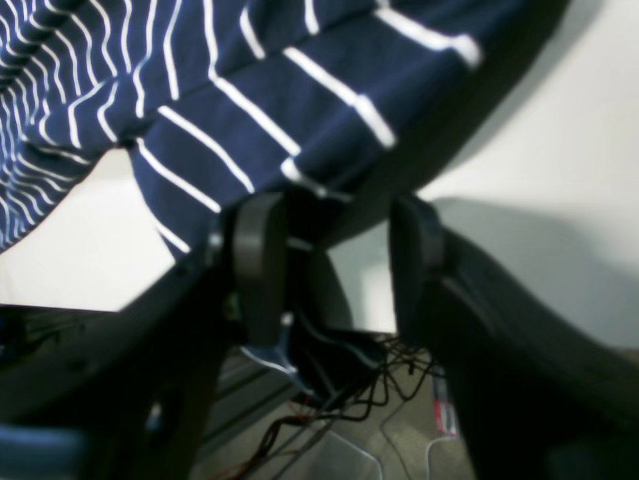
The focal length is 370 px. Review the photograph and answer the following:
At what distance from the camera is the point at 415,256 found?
87 millimetres

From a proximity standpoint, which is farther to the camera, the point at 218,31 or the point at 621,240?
the point at 218,31

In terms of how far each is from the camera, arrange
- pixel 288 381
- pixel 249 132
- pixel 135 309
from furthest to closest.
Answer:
pixel 288 381, pixel 249 132, pixel 135 309

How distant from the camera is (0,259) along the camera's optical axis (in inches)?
16.71

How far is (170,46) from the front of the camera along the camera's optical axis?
18.0 cm

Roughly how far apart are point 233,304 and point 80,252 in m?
0.259

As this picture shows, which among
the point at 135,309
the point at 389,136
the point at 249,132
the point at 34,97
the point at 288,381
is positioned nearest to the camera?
the point at 135,309

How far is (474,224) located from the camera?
114 mm

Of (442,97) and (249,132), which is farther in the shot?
(249,132)

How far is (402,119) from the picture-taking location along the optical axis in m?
0.108

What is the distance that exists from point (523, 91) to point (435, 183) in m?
0.035

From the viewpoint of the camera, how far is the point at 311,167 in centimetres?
11.2

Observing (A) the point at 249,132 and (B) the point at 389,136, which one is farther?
(A) the point at 249,132

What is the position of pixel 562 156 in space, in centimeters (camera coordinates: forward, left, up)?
(9.8, -6.7, 2.3)

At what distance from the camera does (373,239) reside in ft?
0.435

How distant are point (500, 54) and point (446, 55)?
1.5cm

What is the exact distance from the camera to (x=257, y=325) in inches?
3.78

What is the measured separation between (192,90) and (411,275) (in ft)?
0.470

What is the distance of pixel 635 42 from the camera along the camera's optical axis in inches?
3.39

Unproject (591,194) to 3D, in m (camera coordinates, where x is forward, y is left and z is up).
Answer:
(0.095, -0.073, 0.012)

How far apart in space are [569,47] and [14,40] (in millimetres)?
369

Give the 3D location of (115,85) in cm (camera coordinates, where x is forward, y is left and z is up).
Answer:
(21.1, 11.6, 8.8)

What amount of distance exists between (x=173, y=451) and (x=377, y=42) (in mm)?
128
